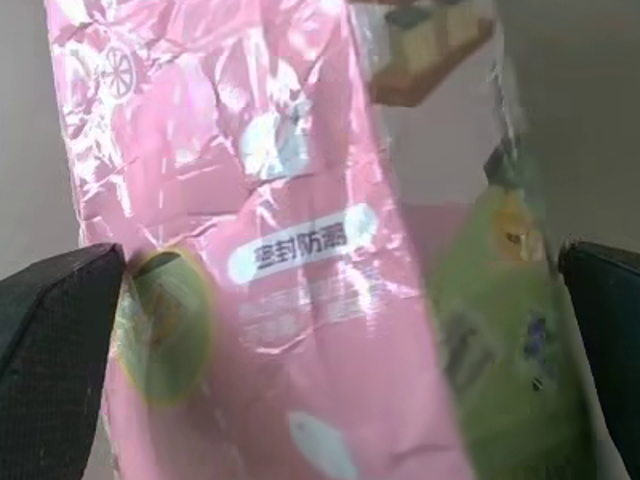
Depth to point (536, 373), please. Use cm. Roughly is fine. I'd say 8 cm.
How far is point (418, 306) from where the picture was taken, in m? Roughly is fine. 0.07 m.
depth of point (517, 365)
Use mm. Close to 76 mm.
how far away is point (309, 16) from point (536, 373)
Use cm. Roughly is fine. They're about 5 cm apart.
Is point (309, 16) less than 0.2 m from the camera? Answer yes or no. yes
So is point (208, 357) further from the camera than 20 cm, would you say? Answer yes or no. no
